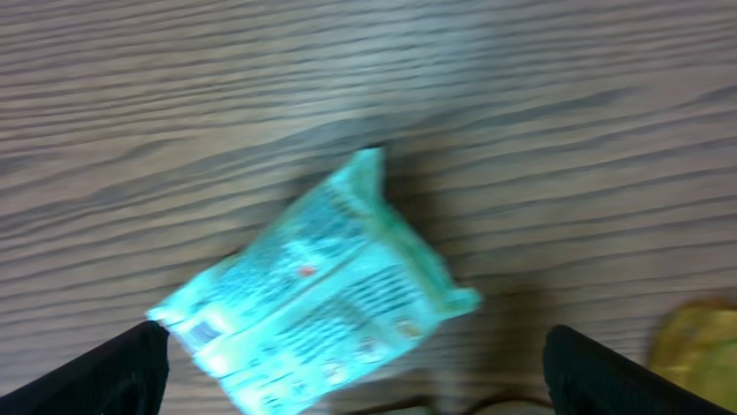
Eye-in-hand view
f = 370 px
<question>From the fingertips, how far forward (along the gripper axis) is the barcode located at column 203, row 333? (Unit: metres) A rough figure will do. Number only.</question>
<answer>0.05</answer>
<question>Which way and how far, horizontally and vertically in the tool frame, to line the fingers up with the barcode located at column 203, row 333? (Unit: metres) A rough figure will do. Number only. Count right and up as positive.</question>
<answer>[-0.07, -0.04]</answer>
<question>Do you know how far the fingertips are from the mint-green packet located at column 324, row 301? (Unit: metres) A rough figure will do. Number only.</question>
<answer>0.05</answer>
